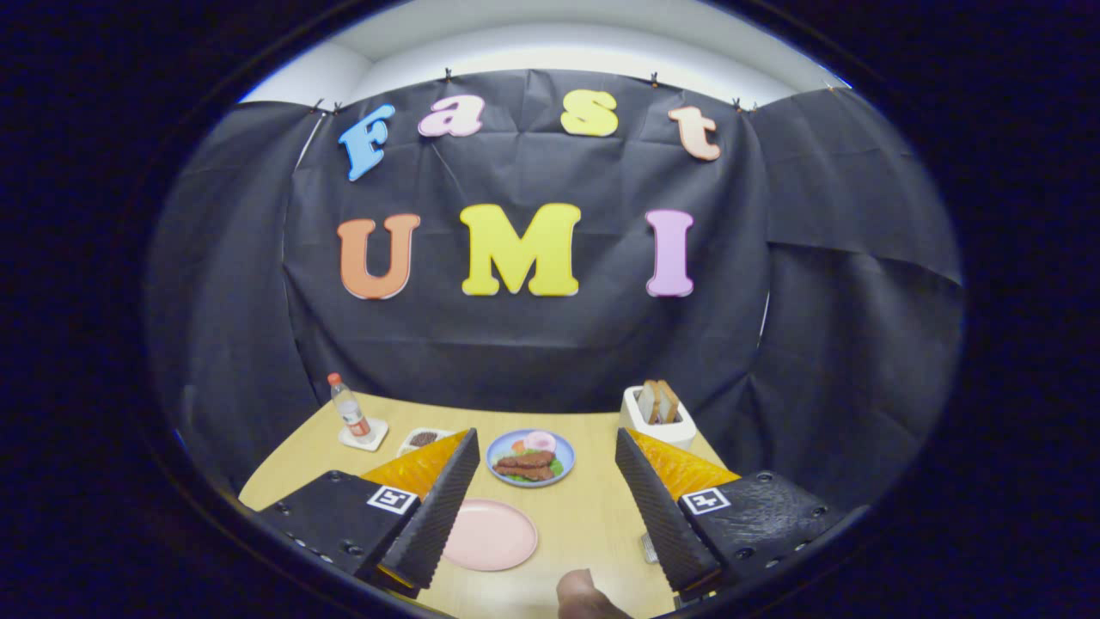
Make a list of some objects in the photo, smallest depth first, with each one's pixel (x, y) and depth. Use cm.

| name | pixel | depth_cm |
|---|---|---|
| clear bottle | [344, 400] | 46.6 |
| grilled meat | [543, 458] | 53.2 |
| bread slice | [668, 402] | 53.5 |
| bread slice | [648, 399] | 56.4 |
| white coaster | [379, 428] | 57.3 |
| blue plate | [501, 446] | 59.5 |
| orange letter U | [356, 278] | 74.0 |
| yellow letter M | [546, 243] | 79.3 |
| purple letter I | [669, 278] | 83.4 |

